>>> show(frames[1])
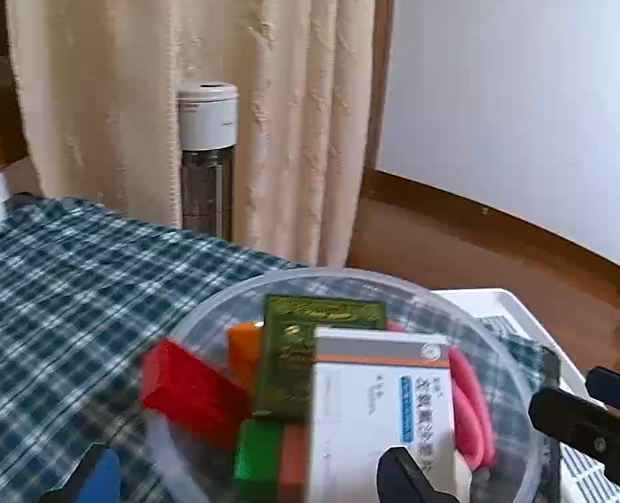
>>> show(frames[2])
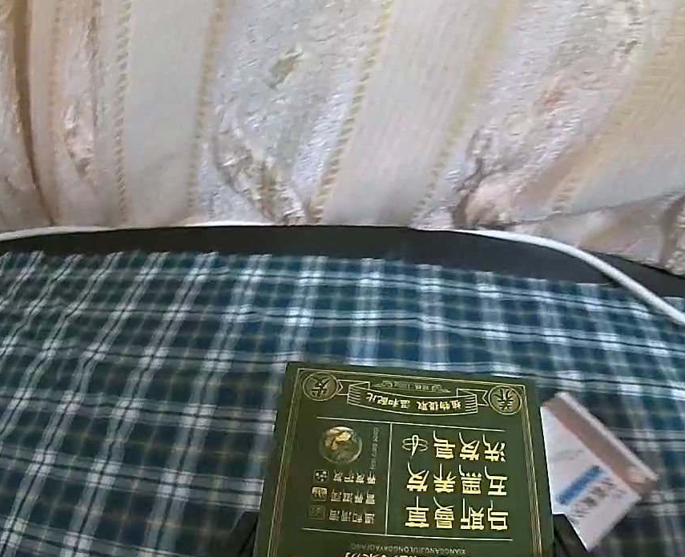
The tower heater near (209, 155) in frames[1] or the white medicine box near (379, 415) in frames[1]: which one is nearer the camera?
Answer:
the white medicine box
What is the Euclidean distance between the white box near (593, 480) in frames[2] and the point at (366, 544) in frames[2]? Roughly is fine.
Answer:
131 mm
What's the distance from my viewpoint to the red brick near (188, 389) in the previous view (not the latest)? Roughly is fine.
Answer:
176 mm
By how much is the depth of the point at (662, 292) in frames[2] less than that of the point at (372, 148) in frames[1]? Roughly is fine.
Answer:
2152 mm
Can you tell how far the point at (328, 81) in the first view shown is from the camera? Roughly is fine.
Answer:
1152 mm
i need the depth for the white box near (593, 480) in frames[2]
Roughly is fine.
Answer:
171 mm
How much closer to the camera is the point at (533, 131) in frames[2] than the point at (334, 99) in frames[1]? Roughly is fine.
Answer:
999 mm
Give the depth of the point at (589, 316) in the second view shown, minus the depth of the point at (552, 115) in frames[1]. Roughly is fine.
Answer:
-1756 mm
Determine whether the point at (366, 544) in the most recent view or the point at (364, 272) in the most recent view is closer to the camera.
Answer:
the point at (366, 544) in the most recent view
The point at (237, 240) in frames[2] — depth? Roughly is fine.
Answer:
356 mm
